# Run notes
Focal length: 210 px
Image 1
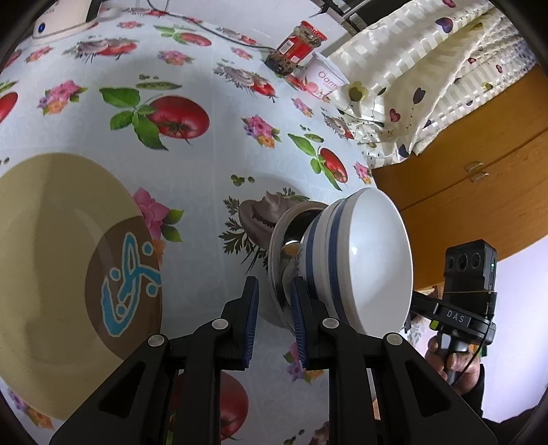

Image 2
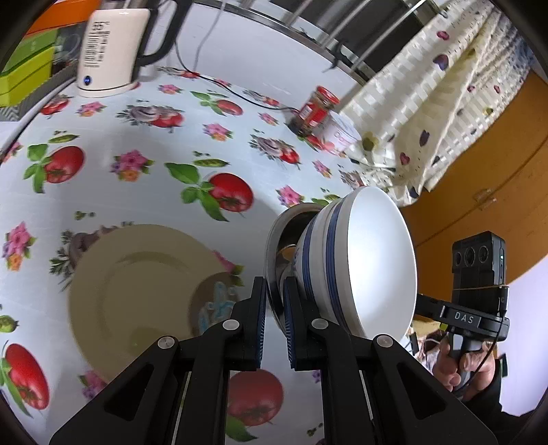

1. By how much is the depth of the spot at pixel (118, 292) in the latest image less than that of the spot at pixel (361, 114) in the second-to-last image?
0.43 m
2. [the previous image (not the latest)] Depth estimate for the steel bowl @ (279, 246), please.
approx. 0.14 m
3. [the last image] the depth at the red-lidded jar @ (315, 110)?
approx. 0.43 m
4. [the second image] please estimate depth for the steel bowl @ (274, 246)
approx. 0.14 m
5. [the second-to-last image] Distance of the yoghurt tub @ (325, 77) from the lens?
approx. 0.37 m
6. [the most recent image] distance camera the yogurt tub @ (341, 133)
approx. 0.48 m
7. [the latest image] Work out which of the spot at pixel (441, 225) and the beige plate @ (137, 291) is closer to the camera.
the beige plate @ (137, 291)
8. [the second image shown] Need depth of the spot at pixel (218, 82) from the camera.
approx. 0.43 m
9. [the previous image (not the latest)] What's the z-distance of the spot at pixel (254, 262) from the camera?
approx. 0.17 m
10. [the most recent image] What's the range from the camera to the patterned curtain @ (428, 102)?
approx. 0.49 m
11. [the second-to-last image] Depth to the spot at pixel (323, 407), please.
approx. 0.15 m
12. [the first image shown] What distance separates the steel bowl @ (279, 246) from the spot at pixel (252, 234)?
approx. 0.04 m
